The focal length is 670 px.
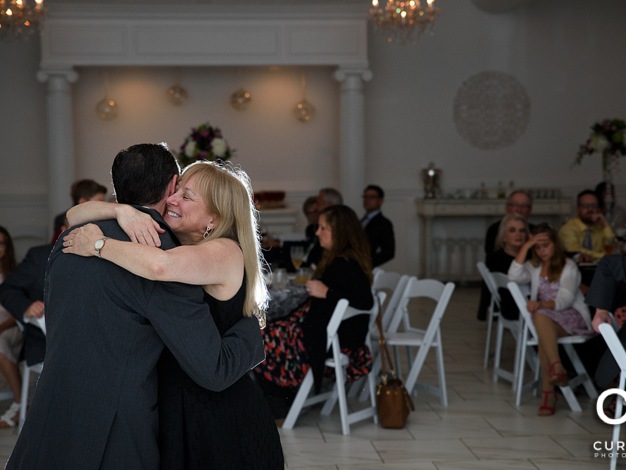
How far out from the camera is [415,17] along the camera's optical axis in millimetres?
6495

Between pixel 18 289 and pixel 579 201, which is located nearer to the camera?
pixel 18 289

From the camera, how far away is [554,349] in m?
4.21

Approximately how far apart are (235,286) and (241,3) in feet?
22.9

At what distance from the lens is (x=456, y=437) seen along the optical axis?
3.80m

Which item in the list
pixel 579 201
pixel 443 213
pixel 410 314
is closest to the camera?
pixel 579 201

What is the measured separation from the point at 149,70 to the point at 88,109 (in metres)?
0.95

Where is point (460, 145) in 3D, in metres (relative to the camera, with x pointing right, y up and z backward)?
(2.06, 1.25, -9.33)

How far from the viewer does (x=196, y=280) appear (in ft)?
5.48

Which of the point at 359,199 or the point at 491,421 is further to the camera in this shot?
the point at 359,199

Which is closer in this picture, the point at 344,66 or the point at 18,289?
the point at 18,289

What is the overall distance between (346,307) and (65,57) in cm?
583

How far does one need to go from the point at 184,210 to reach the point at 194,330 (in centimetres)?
42

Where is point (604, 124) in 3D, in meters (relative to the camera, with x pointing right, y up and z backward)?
(2.91, 1.10, -6.63)

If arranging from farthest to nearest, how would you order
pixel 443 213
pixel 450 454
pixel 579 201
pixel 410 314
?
1. pixel 443 213
2. pixel 410 314
3. pixel 579 201
4. pixel 450 454

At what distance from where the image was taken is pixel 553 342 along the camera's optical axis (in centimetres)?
421

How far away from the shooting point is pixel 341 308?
151 inches

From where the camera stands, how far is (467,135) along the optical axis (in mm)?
9328

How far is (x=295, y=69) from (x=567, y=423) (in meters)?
6.39

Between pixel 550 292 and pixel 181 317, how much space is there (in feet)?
11.4

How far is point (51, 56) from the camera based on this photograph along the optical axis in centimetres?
807

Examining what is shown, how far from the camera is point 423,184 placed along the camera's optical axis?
929 cm

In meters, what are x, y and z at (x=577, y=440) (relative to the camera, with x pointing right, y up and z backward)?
(1.47, -1.14, -3.70)
